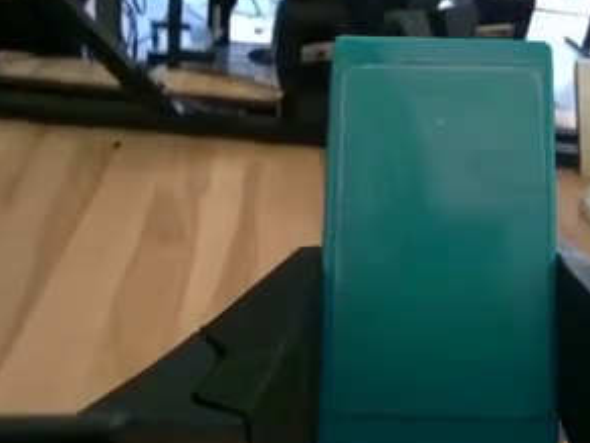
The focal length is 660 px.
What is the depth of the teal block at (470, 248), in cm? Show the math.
Physical span ≈ 3.4 cm
Edges: (324, 248), (554, 248)
Apparent span = 554 - 324 = 230 px
Depth = focal length × physical span / apparent span = 660 × 3.4 / 230 = 9.8 cm
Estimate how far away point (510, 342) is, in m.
0.096
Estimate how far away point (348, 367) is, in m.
0.095
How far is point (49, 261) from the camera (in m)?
0.438
